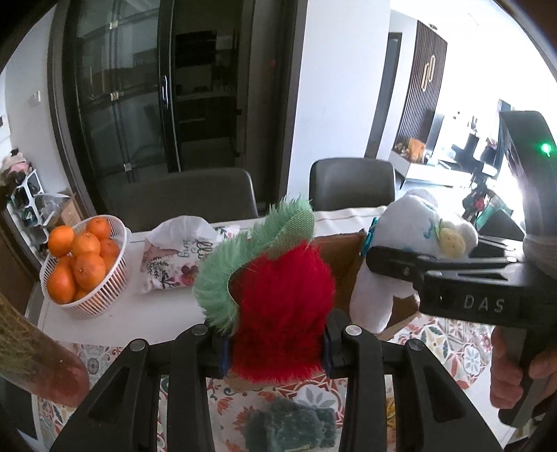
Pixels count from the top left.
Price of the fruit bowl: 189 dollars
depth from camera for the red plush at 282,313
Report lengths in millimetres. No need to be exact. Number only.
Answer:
78
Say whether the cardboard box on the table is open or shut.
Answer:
The cardboard box is open at the top.
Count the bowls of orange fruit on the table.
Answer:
One bowl
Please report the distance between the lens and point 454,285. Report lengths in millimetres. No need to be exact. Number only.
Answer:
68
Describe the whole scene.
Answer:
A black two-jawed gripper holds a fluffy red and green item over a cardboard box on a white table with a patterned cloth. A bowl of orange fruit and a patterned packet sit to the left, and another black gripper on the right holds something white. Dark chairs, dark doors and a bright room are in the background.
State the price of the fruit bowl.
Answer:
189 dollars
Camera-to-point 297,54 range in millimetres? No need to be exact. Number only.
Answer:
868
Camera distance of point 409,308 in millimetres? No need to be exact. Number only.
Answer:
222
